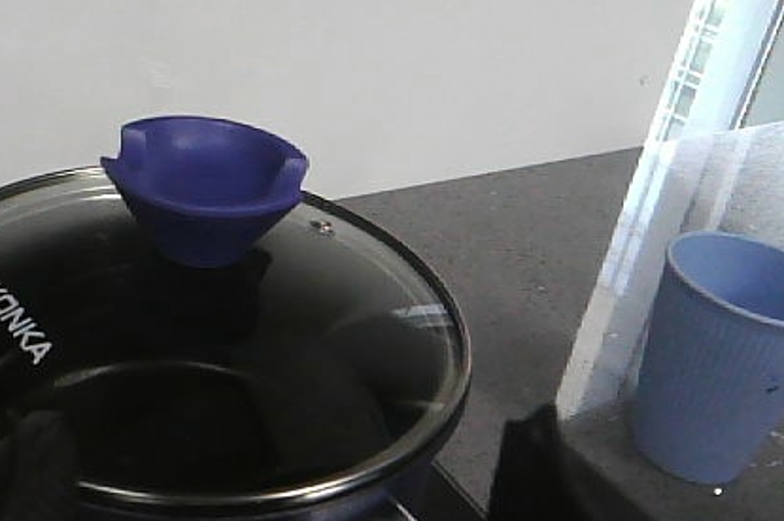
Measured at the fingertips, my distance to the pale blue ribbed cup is 365 mm.
